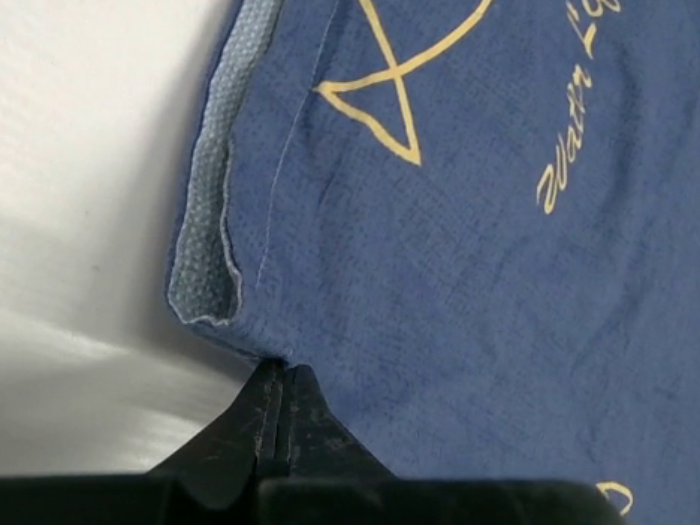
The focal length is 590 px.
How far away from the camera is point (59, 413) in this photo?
0.473 feet

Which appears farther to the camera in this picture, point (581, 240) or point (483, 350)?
point (581, 240)

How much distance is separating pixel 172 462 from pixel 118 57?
0.127 meters

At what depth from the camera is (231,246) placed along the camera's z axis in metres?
0.163

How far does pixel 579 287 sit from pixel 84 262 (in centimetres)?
24.3

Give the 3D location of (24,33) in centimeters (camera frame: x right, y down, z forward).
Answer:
(-8.4, -5.9, 14.9)

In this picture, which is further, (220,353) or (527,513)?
(220,353)

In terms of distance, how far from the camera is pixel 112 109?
16.2 cm

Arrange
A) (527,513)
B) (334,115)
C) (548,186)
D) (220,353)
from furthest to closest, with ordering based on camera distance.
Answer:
(548,186) > (334,115) > (220,353) > (527,513)

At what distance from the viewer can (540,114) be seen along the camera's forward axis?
0.934 feet

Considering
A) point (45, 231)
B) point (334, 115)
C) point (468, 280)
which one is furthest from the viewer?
point (468, 280)

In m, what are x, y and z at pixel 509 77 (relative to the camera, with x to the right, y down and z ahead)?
(0.070, -0.081, 0.269)

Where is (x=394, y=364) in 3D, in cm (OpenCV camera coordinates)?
(1.6, 3.7, 21.1)

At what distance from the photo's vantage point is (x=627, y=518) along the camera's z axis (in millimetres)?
324

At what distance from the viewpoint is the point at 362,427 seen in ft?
0.646

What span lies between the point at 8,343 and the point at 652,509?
0.358m

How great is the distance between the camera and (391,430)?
20.7cm

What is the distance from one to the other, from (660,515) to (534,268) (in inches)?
7.57

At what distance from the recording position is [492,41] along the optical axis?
0.262m

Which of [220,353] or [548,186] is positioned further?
[548,186]

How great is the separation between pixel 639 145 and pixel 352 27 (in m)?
0.214

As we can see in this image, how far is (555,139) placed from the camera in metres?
0.293
